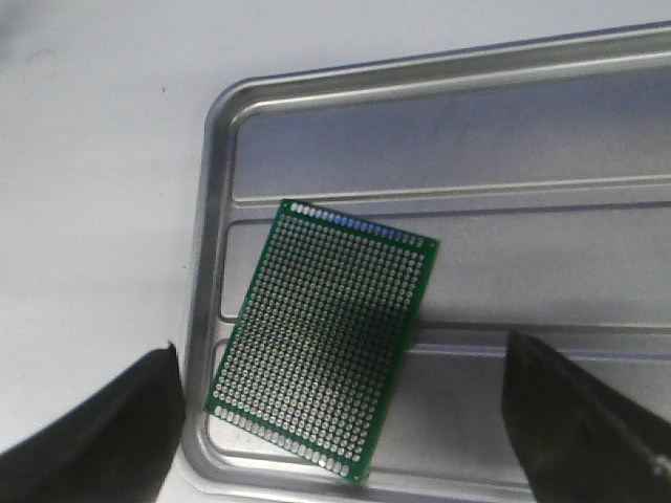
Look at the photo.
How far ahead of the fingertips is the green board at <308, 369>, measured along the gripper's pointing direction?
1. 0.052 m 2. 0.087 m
1
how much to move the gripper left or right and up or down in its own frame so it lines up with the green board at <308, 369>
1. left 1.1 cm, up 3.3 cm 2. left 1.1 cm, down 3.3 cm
2
